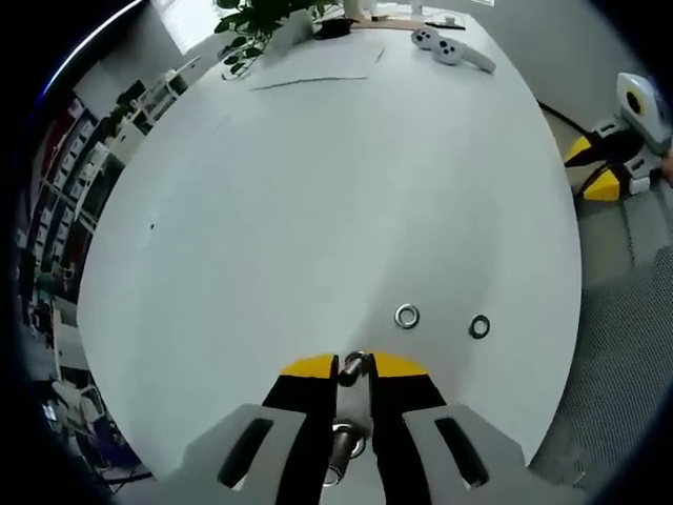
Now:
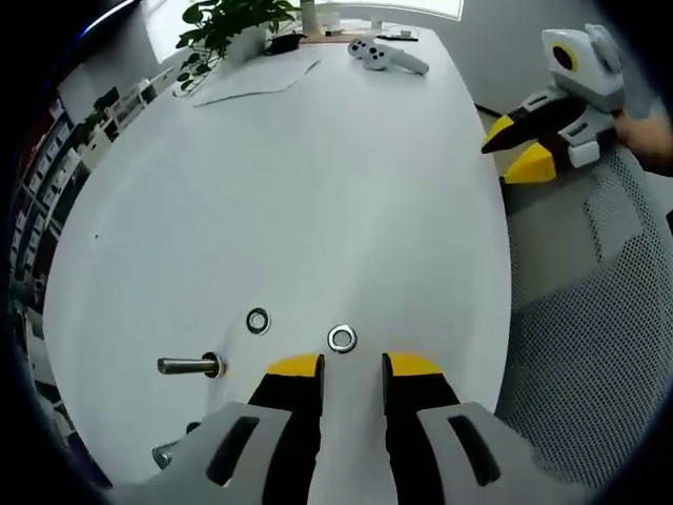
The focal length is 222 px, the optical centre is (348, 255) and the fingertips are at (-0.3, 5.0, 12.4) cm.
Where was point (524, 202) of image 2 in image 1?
[588, 207]
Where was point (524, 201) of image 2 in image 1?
[588, 206]
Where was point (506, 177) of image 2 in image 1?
[585, 194]
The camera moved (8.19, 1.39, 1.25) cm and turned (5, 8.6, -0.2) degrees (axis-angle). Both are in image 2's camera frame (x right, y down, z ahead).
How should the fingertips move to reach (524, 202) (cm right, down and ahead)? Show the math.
Match in image 1: (588, 207)
Lens distortion: too large to triangulate
Estimated depth ≈ 17.7 cm
Right of the camera ≈ 18.8 cm
Down from the camera ≈ -5.7 cm
From the fingertips = (right, down, depth) - fingertips = (18.8, -5.7, 17.7) - (-0.3, 5.0, 12.4) = (19.1, -10.7, 5.3) cm
If I closed now, would that point be between the fingertips? no
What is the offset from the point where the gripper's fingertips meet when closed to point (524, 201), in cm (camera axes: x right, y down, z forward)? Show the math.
Match in image 1: (588, 206)
Lens distortion: too large to triangulate
Estimated depth ≈ 17.7 cm
Right of the camera ≈ 18.8 cm
Down from the camera ≈ -5.8 cm
From the fingertips = (right, down, depth) - fingertips = (18.8, -5.8, 17.7) - (-0.3, 5.0, 12.4) = (19.1, -10.8, 5.3) cm
If I closed now, would that point be between the fingertips? no
